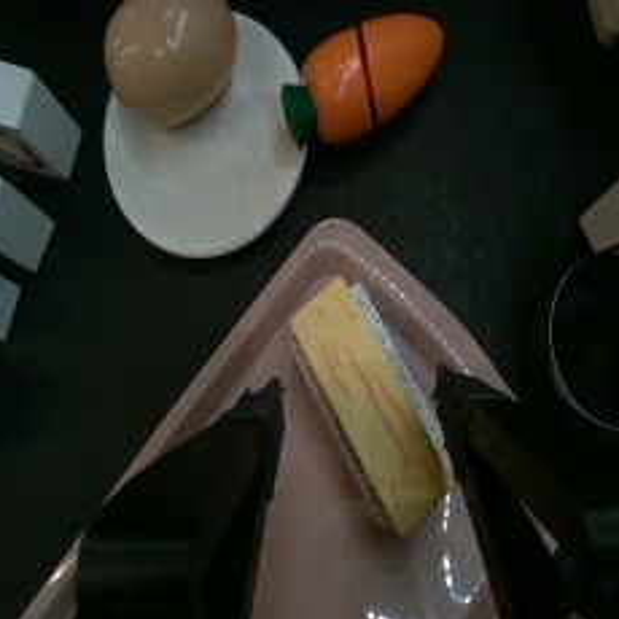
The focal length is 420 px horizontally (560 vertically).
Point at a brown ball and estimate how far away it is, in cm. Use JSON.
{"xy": [168, 55], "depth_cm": 17.9}
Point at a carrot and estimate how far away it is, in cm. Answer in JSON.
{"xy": [370, 68], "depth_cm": 19.1}
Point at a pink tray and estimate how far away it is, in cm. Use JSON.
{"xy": [308, 582], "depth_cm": 18.6}
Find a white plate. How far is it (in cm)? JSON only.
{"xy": [195, 176], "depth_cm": 20.9}
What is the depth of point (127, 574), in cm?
7.0
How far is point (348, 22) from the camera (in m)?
0.228
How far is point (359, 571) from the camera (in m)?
0.188
